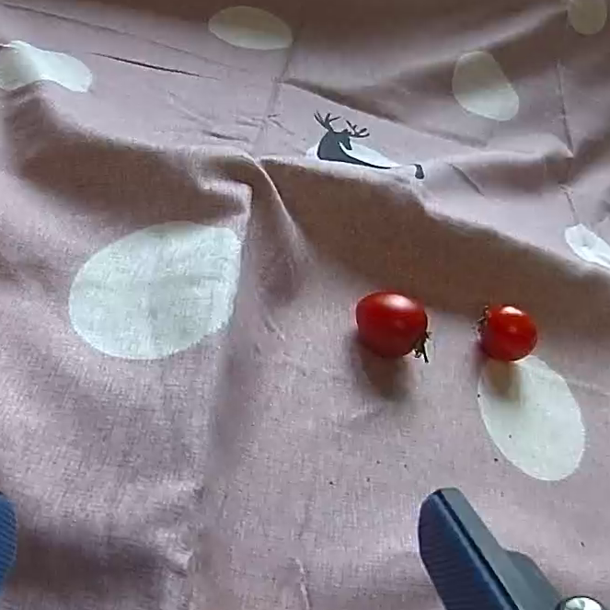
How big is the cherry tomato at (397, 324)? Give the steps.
True size ≈ 2.9 cm
Edge pixels: (356, 322), (427, 327)
Size in the image = √((427 - 356)² + (327 - 322)²) = 71 px
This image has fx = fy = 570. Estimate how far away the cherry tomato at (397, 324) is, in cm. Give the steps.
Depth = focal length × true size / size in the image = 570 × 2.9 / 71 = 23.3 cm
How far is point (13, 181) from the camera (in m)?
0.239
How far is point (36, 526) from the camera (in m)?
0.140
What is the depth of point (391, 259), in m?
0.258
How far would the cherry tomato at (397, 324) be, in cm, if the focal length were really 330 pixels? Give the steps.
Depth = focal length × true size / size in the image = 330 × 2.9 / 71 = 13.5 cm
